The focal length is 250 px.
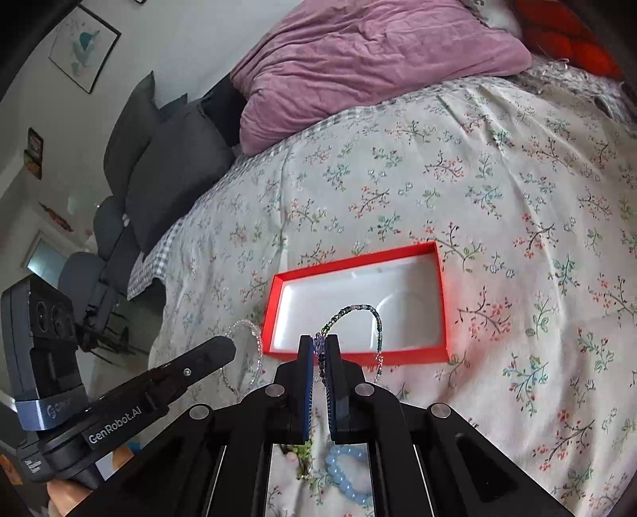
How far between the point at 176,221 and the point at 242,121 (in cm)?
49.0

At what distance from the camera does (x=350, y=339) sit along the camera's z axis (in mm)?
216

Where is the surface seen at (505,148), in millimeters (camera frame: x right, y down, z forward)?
(244, -173, 218)

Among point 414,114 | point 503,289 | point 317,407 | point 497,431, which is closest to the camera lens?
point 497,431

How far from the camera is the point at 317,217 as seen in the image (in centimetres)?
35.3

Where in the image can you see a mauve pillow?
[358, 60]

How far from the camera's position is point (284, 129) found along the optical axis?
52.7 centimetres

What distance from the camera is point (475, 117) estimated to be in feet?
0.809

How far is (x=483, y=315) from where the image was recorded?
0.186 meters

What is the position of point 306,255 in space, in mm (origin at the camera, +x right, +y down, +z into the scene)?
(-18, -34, 338)

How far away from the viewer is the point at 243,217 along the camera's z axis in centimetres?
45.1

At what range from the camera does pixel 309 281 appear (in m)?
0.267

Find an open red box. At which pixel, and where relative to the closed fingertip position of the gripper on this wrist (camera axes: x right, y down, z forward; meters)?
(441,294), offset (0.094, -0.025, 0.046)

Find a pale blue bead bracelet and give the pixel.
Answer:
(346, 473)

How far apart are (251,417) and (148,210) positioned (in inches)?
40.30

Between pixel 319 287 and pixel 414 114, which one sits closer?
pixel 319 287

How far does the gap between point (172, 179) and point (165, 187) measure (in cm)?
4.6

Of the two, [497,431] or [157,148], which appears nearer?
[497,431]

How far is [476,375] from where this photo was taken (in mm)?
163

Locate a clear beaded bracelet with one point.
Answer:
[247,325]

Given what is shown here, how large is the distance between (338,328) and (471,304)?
0.130 metres
